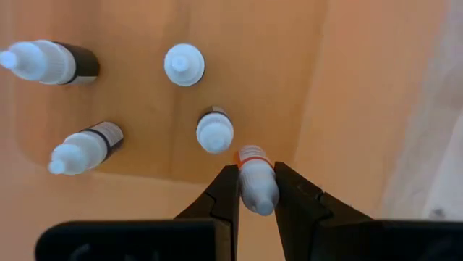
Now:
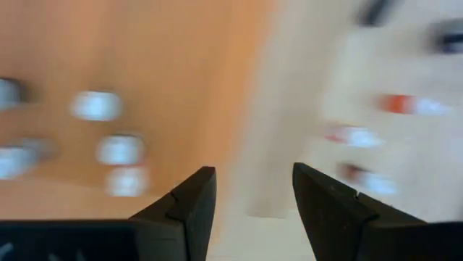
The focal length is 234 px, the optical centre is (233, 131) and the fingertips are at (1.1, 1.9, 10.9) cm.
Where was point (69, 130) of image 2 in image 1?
[143, 110]
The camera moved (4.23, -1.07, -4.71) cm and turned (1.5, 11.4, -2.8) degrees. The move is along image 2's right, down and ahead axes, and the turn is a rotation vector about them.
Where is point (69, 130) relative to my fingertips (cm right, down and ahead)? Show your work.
Same point in image 1: (143, 110)
Lens distortion: small
Without the rotation = (143, 110) rotated by (-1.5, -11.4, 2.8) degrees = (86, 108)
Disparity in y = 108 - 130 = -22 px
Pixels from centre = 108 - 131 = -23 px
Depth = (focal length * move down - pixels from centre * move ahead) / disparity = (234 * (-1.07) - (-23) * (-4.71)) / (-22) = (-250.38 - 108.33) / (-22) = -358.71 / (-22) = 16.3 cm
Right of the camera ~ -11.6 cm
Down from the camera ~ -0.1 cm
Offset = (right, down, depth) - fingertips = (-11.6, -0.1, 16.3) - (1.1, 1.9, 10.9) = (-12.7, -2.0, 5.4) cm
Between the fingers? no
